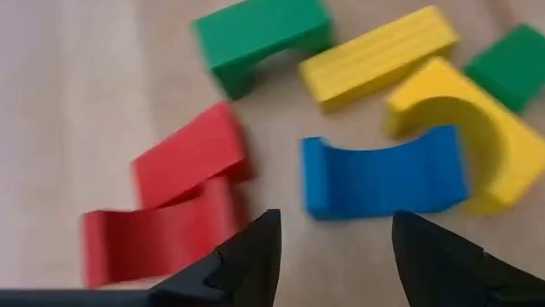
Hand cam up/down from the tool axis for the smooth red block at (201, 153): Up
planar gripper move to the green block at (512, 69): Right 7.8 cm / up 5.0 cm
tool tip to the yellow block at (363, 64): 8.3 cm
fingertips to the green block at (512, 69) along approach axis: 5.1 cm
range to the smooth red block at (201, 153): 14.1 cm
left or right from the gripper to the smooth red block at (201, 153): Left
